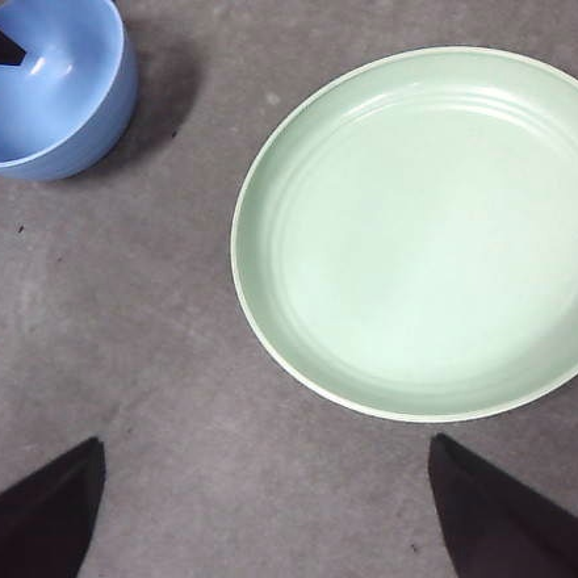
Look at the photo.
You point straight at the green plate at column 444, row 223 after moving nine centimetres right and zero centimetres up.
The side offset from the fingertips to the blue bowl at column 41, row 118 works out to sixteen centimetres left.
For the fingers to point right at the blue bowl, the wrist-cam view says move up.
